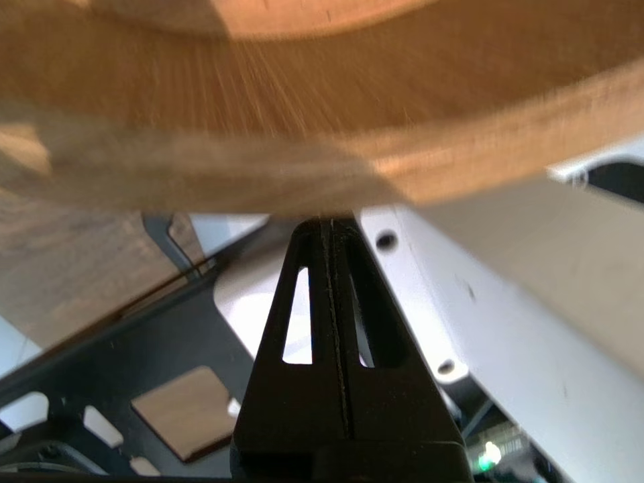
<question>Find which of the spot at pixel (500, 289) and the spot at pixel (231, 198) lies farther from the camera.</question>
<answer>The spot at pixel (500, 289)</answer>
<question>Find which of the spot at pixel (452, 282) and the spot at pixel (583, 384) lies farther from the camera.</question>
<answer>The spot at pixel (452, 282)</answer>
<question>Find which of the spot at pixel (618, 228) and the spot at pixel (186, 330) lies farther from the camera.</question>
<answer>The spot at pixel (186, 330)</answer>
